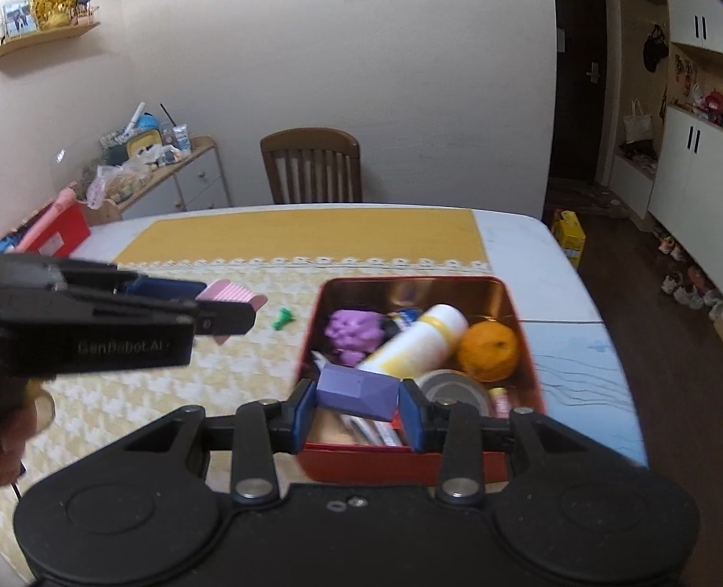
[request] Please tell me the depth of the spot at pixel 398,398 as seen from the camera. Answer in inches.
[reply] 5 in
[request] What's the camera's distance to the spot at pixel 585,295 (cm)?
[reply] 39 cm
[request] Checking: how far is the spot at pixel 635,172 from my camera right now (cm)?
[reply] 192 cm
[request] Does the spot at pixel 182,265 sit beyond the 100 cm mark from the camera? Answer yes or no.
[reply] No
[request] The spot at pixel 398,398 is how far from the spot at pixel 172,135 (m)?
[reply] 1.35 m
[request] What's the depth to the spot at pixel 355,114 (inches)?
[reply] 45 in
